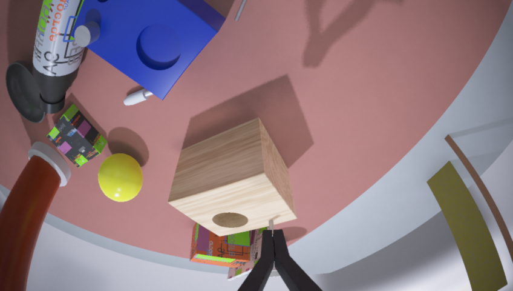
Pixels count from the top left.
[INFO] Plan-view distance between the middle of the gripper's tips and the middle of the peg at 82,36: 160mm
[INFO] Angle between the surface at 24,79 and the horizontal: 0 degrees
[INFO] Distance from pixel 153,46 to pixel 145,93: 72mm
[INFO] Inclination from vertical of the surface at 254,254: 11 degrees
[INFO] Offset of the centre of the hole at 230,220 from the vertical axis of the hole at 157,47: 163mm
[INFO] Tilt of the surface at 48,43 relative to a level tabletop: 16 degrees
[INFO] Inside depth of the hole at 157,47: 5mm
